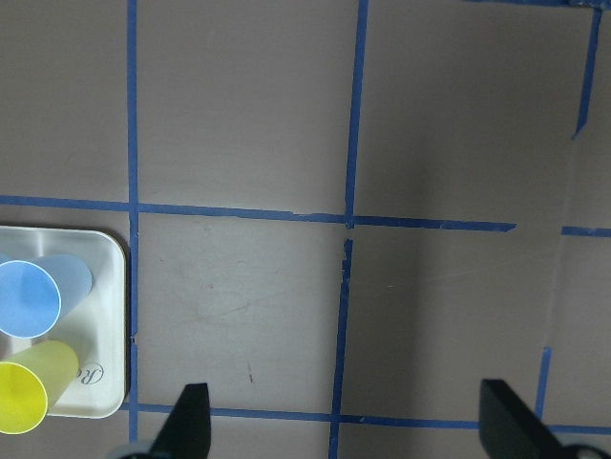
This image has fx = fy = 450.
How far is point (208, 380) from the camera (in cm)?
52.2
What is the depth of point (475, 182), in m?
0.480
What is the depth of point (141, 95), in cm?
46.2
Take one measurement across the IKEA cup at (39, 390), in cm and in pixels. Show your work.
Actual span ≈ 8.4 cm
Endpoints: (39, 343), (39, 423)
Span in pixels = 423 - 343 = 80 px
